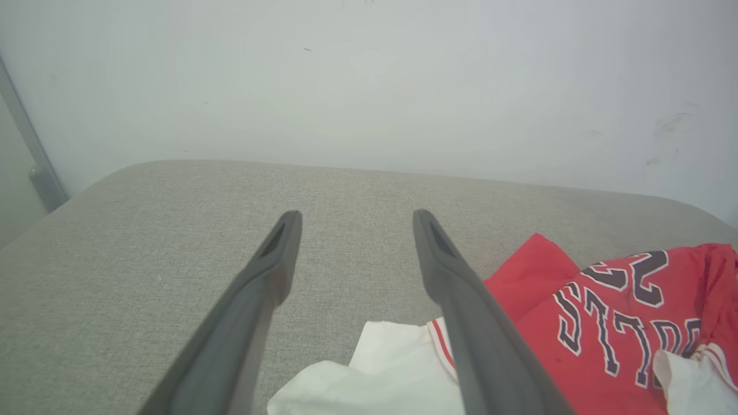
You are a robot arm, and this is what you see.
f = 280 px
**Question:** Depth to the spot at (x=327, y=180), please.
**Answer:** In camera coordinates, the spot at (x=327, y=180) has a depth of 43.5 cm.

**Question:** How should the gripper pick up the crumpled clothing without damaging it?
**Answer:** Pinch a loose fold of the fabric gently and lift it slowly so it doesn't snag or stretch.

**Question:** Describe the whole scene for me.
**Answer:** A two-fingered gripper reaches over a grey surface with a pale wall behind it. A crumpled piece of clothing lies towards the lower right, and the rest of the surface is mostly empty. A narrow grey upright piece stands at the far left.

**Question:** In this picture, how far from the camera is the garment located at (x=605, y=357)?
**Answer:** From where the picture was taken, the garment located at (x=605, y=357) is about 20.4 cm away.

**Question:** Estimate the distance from the camera to the spot at (x=453, y=33).
**Answer:** The distance between the lens and the spot at (x=453, y=33) is 52.0 cm.

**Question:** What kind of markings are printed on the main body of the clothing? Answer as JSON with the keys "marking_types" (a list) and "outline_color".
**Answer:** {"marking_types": ["letters", "numbers"], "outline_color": "white"}

